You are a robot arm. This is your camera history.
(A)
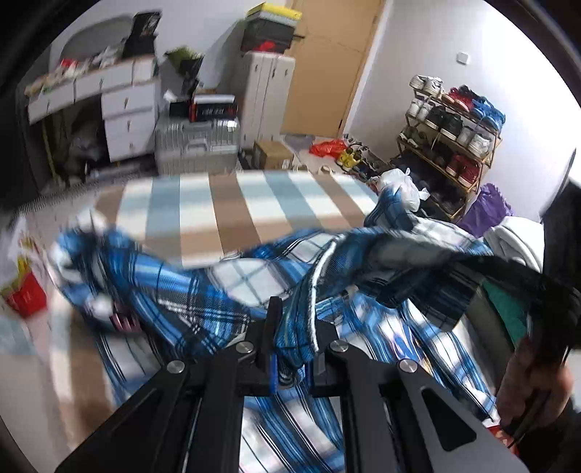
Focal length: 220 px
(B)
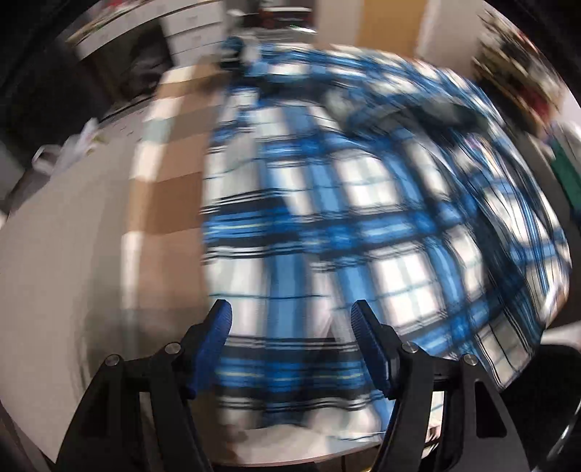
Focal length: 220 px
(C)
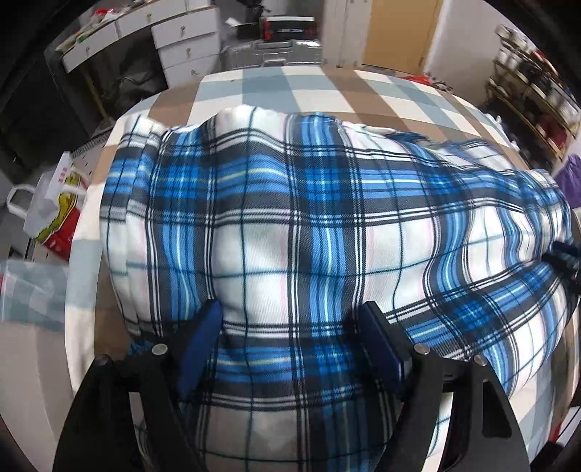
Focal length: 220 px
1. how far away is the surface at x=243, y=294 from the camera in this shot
100 millimetres.
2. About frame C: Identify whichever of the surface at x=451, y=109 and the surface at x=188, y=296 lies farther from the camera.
The surface at x=451, y=109.
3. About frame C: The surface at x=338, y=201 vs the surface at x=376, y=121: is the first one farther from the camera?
No.
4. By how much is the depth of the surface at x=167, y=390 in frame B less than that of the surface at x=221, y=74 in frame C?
234 millimetres.
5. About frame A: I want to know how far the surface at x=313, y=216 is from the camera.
383 millimetres.
